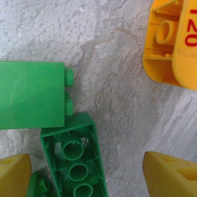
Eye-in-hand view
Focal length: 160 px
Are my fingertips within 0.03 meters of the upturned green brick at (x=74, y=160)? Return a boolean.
True
